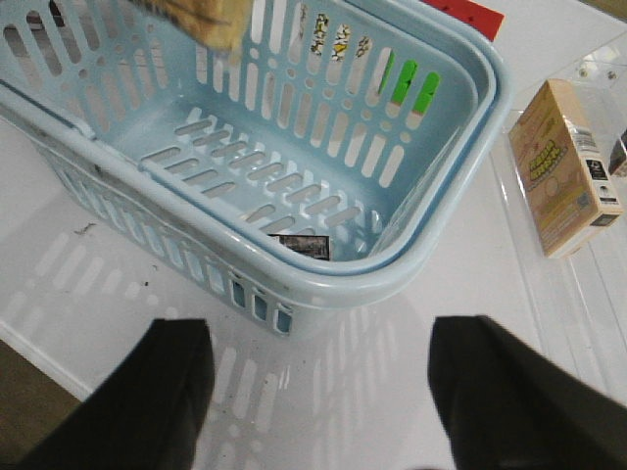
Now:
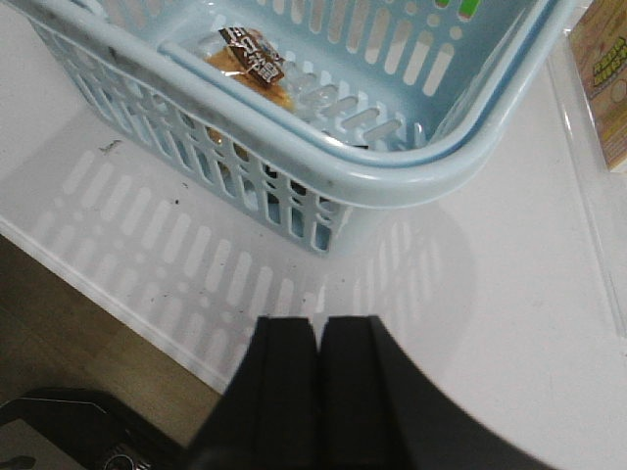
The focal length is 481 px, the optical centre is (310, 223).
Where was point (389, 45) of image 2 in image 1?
[348, 142]
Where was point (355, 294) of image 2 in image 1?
[315, 375]
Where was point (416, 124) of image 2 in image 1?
[374, 212]
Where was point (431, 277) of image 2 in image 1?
[387, 357]
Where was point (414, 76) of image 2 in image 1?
[371, 170]
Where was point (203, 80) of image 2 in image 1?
[177, 196]
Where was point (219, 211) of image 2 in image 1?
[188, 292]
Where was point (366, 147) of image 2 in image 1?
[328, 232]
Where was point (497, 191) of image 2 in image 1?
[447, 274]
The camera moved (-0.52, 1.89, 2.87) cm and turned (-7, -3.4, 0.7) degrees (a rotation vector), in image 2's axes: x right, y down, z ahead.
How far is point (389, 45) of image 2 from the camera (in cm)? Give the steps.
Match in image 1: (348, 142)
Lens distortion: small
With the camera's turn undone = (348, 142) rotated by (7, 3.4, -0.7) degrees = (377, 79)
Parallax in y = 79 - 45 = 34 px
Pixels from centre = 79 - 223 = -144 px
Depth = (focal length * move down - pixels from centre * move ahead) / parallax = (481 * 1.89 - (-144) * 2.87) / 34 = (909.09 - (-413.28)) / 34 = 1322.37 / 34 = 38.9 cm
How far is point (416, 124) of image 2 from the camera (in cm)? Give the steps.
Match in image 1: (374, 212)
Lens distortion: small
With the camera's turn undone = (374, 212) rotated by (7, 3.4, -0.7) degrees = (404, 151)
Parallax in y = 151 - 124 = 27 px
Pixels from centre = 151 - 223 = -72 px
Depth = (focal length * move down - pixels from centre * move ahead) / parallax = (481 * 1.89 - (-72) * 2.87) / 27 = (909.09 - (-206.64)) / 27 = 1115.73 / 27 = 41.3 cm
